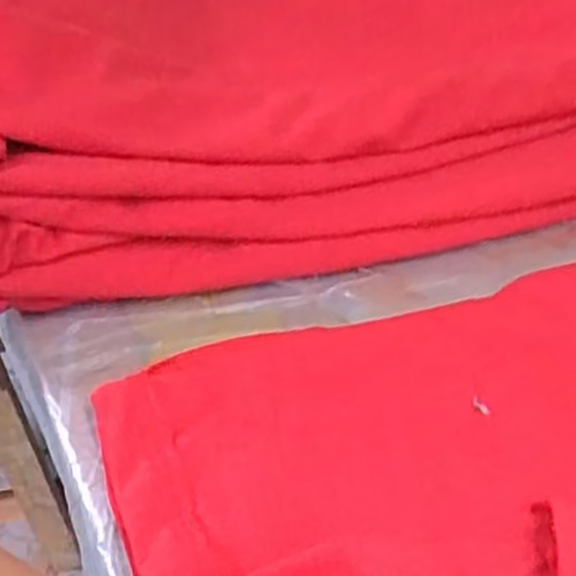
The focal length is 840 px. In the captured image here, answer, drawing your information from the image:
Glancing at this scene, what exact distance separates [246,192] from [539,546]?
0.223 m

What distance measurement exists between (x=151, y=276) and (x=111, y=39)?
136mm

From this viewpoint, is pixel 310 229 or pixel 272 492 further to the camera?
pixel 310 229

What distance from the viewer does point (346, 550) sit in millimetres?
259

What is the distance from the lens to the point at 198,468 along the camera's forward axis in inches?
13.33

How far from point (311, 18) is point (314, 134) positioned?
95mm

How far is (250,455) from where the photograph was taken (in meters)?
0.345

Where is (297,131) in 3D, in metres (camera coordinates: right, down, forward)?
(0.005, -0.081, 0.451)

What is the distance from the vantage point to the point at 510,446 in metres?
0.342

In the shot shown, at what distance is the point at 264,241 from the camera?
435mm

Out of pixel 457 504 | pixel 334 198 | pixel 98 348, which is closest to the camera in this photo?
pixel 457 504

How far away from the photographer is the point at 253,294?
1.404 ft

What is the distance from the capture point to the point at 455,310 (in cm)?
41.6

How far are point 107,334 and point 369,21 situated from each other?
24.9 centimetres

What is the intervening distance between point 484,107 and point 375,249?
98mm

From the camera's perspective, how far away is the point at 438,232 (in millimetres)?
448

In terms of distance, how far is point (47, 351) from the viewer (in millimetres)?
409

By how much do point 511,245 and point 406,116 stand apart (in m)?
0.089

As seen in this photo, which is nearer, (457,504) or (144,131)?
(457,504)

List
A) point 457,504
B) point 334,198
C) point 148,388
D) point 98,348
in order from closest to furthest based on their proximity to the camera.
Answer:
1. point 457,504
2. point 148,388
3. point 98,348
4. point 334,198

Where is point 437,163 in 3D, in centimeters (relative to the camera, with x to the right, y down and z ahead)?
(7.8, -6.5, 45.6)

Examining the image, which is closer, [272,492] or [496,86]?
[272,492]

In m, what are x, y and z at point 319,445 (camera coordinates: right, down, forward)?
(0.013, 0.065, 0.340)
